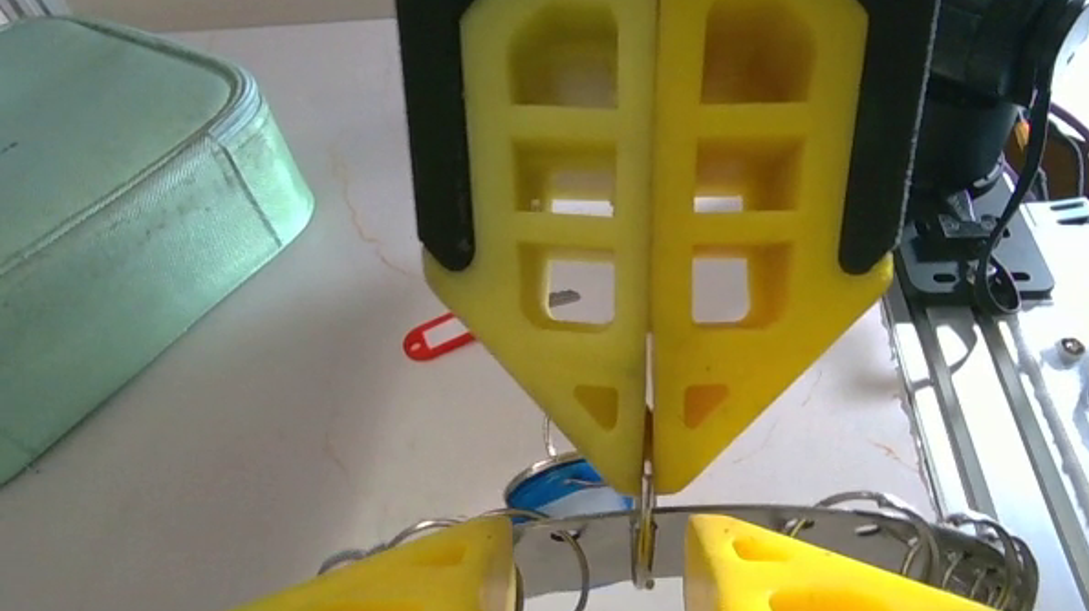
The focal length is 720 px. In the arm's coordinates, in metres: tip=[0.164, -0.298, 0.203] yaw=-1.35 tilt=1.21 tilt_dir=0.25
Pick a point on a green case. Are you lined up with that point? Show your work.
Green case: at (152, 187)
Spot straight below the gripper: (598, 553)
Gap right in the picture: about -0.222 m
Gap up in the picture: about 0.233 m
Picture right, in the arm's axes = (cos(yaw), sin(yaw)) = (cos(-1.35), sin(-1.35)) = (0.219, -0.976)
Picture up, in the arm's axes = (-sin(yaw), cos(yaw)) = (0.976, 0.219)
Move = gap right * picture right + gap up * picture up = -0.222 * (0.219, -0.976) + 0.233 * (0.976, 0.219) = (0.179, 0.268) m
Target = tip + move = (0.164, -0.298) + (0.179, 0.268) = (0.343, -0.030) m
Length of the move = sqrt(0.179^2 + 0.268^2) = 0.322 m
Lined up (within 0.02 m)? 0.322 >= 0.02, so no
